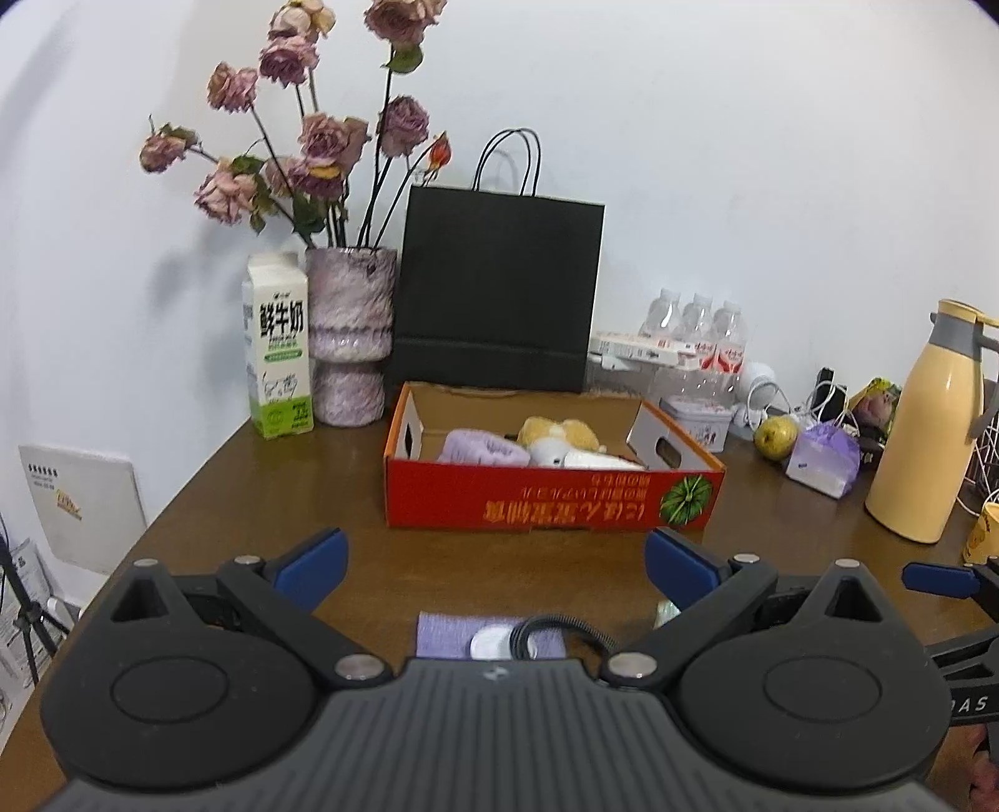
Relative to the camera, the black paper bag at (497, 275) sits at a depth of 568 mm.
Between the box at (678, 489) and the vase at (351, 283), the one lying at greater depth is the vase.
The estimated depth of the milk carton at (275, 288) from the camera is 497 mm.
The camera is separated from the plush toy at (574, 432) by 533 mm.
